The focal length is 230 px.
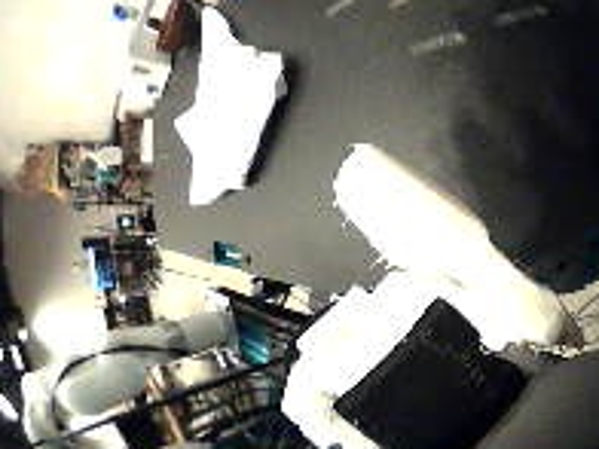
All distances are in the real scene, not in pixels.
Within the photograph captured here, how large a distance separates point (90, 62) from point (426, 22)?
1548 millimetres

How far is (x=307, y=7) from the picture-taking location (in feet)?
0.696

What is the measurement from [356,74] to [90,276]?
5.577 m

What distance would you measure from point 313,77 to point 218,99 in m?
0.164

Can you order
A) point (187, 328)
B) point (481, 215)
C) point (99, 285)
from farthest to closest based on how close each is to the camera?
point (99, 285), point (187, 328), point (481, 215)

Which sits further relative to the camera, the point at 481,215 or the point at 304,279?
the point at 304,279

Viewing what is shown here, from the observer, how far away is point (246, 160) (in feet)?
0.922

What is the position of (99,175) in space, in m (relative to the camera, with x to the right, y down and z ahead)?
(-1.533, -0.278, 1.377)

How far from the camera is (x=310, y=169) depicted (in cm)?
24.8

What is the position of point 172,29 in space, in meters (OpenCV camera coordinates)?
(-0.318, -0.462, 0.380)

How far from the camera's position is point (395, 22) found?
5.94 inches

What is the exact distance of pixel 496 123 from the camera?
123 millimetres

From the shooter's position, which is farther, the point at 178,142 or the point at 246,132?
the point at 178,142

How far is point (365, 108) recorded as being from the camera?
192mm

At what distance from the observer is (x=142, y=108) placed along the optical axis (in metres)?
1.261

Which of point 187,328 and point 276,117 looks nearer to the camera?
point 276,117

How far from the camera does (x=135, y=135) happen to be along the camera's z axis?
124.6 centimetres

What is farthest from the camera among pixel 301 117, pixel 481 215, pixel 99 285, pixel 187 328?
pixel 99 285

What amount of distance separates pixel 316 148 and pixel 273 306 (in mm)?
357

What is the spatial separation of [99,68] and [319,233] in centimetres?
152.8

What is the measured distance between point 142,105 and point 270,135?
1.566 m

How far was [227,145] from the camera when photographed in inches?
11.52

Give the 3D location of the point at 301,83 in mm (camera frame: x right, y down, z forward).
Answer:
(3, -165, 239)
